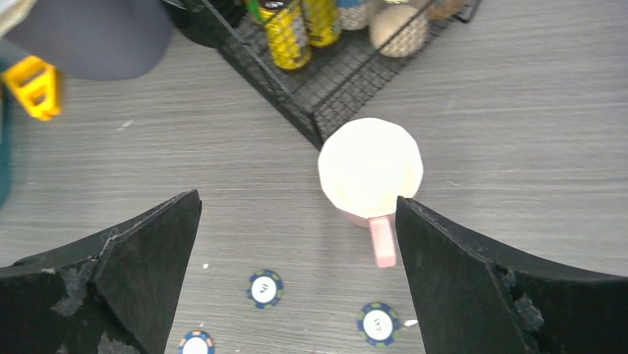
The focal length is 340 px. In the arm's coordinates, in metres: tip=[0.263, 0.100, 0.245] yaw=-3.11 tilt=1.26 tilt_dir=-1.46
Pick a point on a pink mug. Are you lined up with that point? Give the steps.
Pink mug: pixel (368, 163)
Going straight down, the gripper lands at: (352, 259)
Error right in the picture ≈ 0.028 m
Error up in the picture ≈ 0.064 m
Picture right, in the arm's axes = (cos(yaw), sin(yaw)) = (cos(-3.11), sin(-3.11)) = (-1.000, -0.032)
Picture up, in the arm's axes = (-sin(yaw), cos(yaw)) = (0.032, -1.000)
Move = error right · picture right + error up · picture up = 0.028 · (-1.000, -0.032) + 0.064 · (0.032, -1.000) = (-0.026, -0.065) m
Target = tip + move = (0.263, 0.100) + (-0.026, -0.065) = (0.237, 0.035) m
Length of the move = √((-0.026)² + (-0.065)²) = 0.070 m
Lined up (within 0.02 m)? 0.070 ≥ 0.02, so no
